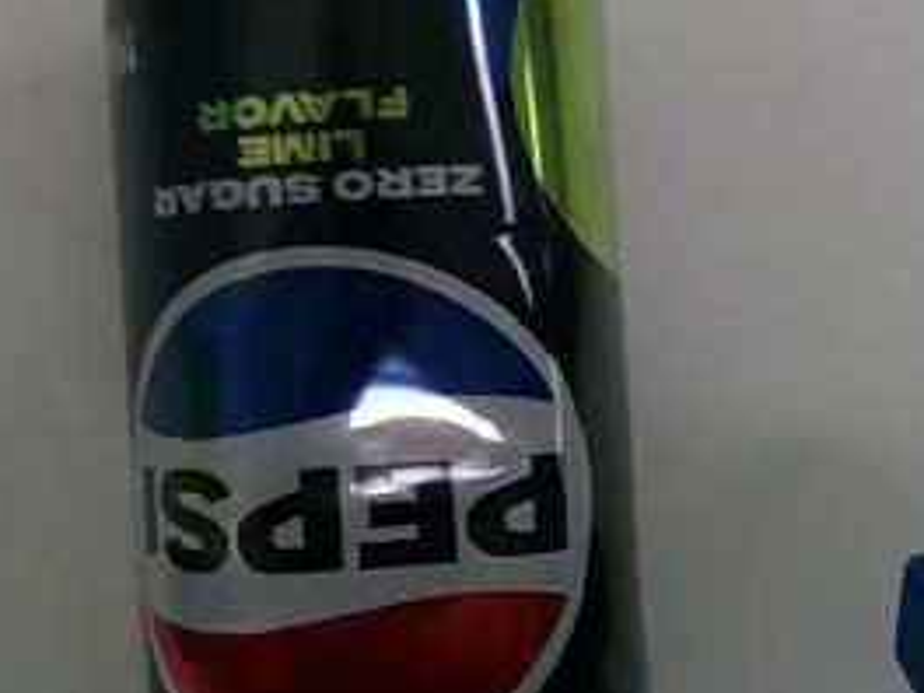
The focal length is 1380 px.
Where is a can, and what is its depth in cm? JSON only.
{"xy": [386, 474], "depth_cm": 12.0}
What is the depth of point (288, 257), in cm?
12.1
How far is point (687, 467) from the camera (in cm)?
16.8
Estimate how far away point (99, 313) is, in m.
0.17
